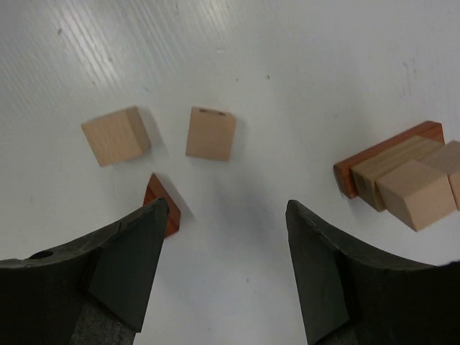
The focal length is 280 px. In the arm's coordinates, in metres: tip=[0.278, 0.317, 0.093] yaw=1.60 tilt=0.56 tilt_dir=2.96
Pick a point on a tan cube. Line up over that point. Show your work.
Tan cube: pixel (116, 136)
Going straight down, the gripper lands at: (216, 162)
Offset right in the picture ≈ -0.065 m
Offset up in the picture ≈ 0.030 m
Picture right, in the arm's axes = (cos(yaw), sin(yaw)) = (cos(1.60), sin(1.60)) = (-0.029, 1.000)
Picture up, in the arm's axes = (-sin(yaw), cos(yaw)) = (-1.000, -0.029)
Move = offset right × picture right + offset up × picture up = -0.065 × (-0.029, 1.000) + 0.030 × (-1.000, -0.029) = (-0.028, -0.066) m
New position = tip + move = (0.278, 0.317) + (-0.028, -0.066) = (0.250, 0.251) m
Distance to move = √((-0.028)² + (-0.066)²) = 0.072 m
Already lined up (within 0.02 m)? 0.072 ≥ 0.02, so no
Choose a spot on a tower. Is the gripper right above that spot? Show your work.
Tower: pixel (402, 173)
Going straight down, the gripper lands at: (216, 162)
Offset right in the picture ≈ 0.122 m
Offset up in the picture ≈ 0.003 m
Picture right, in the arm's axes = (cos(yaw), sin(yaw)) = (cos(1.60), sin(1.60)) = (-0.029, 1.000)
Picture up, in the arm's axes = (-sin(yaw), cos(yaw)) = (-1.000, -0.029)
Move = offset right × picture right + offset up × picture up = 0.122 × (-0.029, 1.000) + 0.003 × (-1.000, -0.029) = (-0.007, 0.122) m
New position = tip + move = (0.278, 0.317) + (-0.007, 0.122) = (0.271, 0.439) m
Distance to move = √((-0.007)² + 0.122²) = 0.122 m
Lined up (within 0.02 m)? 0.122 ≥ 0.02, so no
